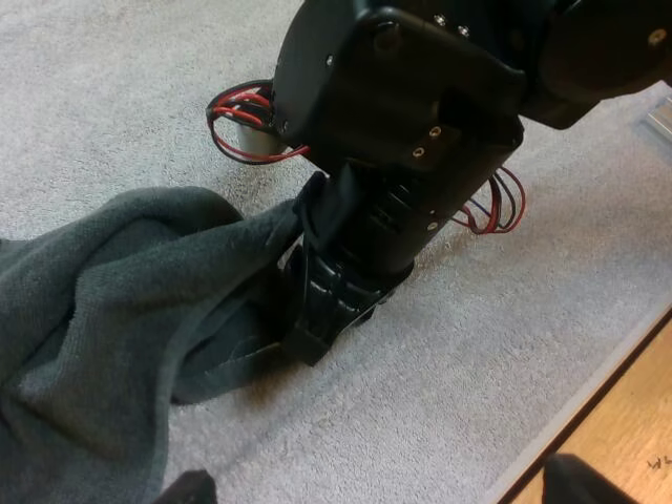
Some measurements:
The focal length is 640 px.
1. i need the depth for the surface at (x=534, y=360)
38.4 cm
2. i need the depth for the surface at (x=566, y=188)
45.6 cm
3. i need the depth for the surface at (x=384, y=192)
23.3 cm
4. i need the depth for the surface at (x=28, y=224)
34.3 cm
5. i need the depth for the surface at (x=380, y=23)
17.3 cm
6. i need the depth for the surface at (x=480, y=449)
34.9 cm
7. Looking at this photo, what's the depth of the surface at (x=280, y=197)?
39.2 cm
